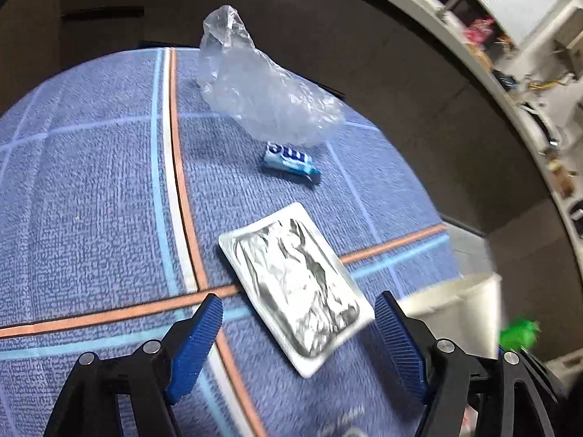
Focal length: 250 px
How far away does the small blue gum pack near (290, 159) sit from the point where this was shot? 0.186 metres
Judging by the image, how wide do you think the crumpled silver foil pouch near (294, 287) is? 0.098 metres
